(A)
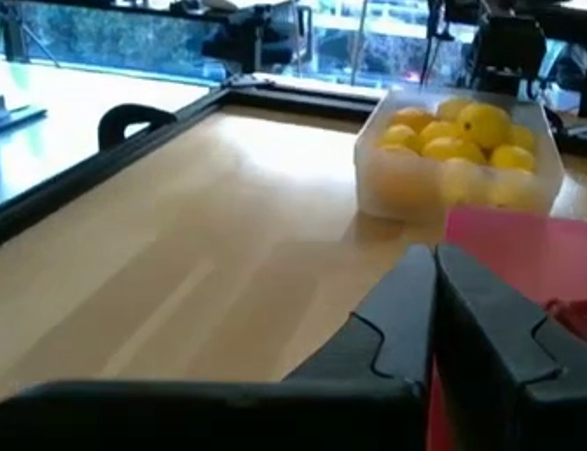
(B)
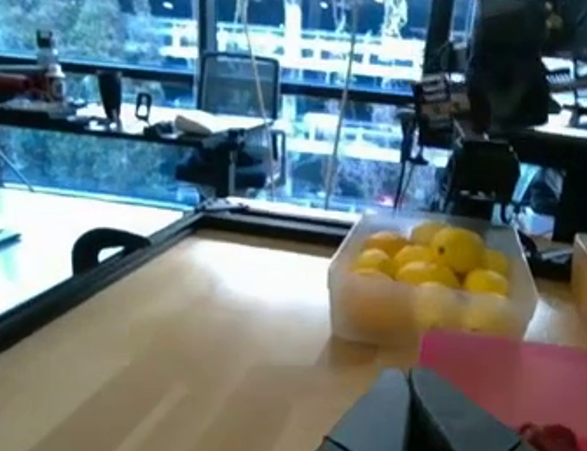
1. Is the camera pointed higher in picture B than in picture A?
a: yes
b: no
a
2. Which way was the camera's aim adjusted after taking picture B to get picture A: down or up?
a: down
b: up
a
